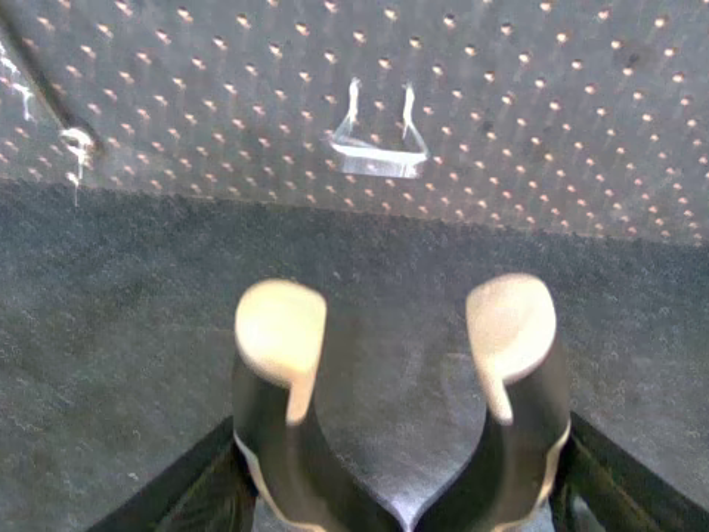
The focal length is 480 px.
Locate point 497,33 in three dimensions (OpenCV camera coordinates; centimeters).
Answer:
(6.3, -10.3, 20.7)

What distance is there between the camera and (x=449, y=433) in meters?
0.29

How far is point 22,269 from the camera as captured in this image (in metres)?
0.32

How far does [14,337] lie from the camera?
11.90 inches

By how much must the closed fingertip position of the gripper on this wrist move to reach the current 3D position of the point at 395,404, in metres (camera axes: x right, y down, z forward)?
(0.018, 0.050, 0.200)

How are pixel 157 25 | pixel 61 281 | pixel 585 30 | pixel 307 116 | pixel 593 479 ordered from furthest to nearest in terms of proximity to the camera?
pixel 61 281 > pixel 307 116 > pixel 157 25 > pixel 585 30 > pixel 593 479

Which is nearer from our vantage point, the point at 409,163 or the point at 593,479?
the point at 593,479

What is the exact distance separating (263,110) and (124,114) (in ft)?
0.26

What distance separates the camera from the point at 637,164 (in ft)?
0.90

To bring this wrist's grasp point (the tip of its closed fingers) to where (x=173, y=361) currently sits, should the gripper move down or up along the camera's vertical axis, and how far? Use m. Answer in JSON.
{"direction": "down", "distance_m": 0.022}

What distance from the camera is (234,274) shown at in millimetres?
322

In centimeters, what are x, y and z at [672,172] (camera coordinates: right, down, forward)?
(19.3, -5.7, 27.5)

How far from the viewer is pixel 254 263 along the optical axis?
0.33 meters

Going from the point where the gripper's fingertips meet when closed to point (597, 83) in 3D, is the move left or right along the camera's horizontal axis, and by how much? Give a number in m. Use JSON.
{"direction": "right", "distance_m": 0.111}

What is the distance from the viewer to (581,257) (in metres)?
0.34

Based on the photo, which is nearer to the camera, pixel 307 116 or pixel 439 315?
pixel 307 116

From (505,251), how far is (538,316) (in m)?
0.27

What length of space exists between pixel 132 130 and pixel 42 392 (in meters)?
0.16

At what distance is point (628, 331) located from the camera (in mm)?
318

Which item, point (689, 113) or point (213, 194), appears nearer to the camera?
point (689, 113)

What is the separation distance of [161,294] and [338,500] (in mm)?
249

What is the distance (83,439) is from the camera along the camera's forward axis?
282 mm

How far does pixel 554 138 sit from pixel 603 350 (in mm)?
151

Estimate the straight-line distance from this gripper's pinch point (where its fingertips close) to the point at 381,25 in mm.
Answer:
182

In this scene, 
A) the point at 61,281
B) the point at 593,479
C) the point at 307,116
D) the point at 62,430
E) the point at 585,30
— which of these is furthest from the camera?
the point at 61,281

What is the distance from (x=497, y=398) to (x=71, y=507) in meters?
0.28

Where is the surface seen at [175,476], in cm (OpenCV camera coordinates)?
(-2.8, 3.3, 7.6)
